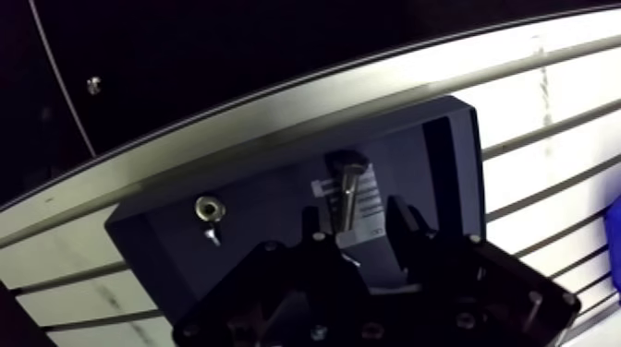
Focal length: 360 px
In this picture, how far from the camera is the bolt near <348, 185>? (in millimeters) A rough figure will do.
Around 188mm.
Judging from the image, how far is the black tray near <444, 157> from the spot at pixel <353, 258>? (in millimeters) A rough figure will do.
Around 87mm.
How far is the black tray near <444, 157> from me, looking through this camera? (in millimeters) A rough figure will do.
Around 180mm.
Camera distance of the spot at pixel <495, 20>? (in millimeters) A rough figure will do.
Around 169mm.
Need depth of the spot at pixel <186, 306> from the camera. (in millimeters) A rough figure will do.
Around 223mm.
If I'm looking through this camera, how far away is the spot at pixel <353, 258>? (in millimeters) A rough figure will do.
Around 221mm.
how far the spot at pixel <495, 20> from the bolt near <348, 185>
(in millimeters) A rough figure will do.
Around 132mm.
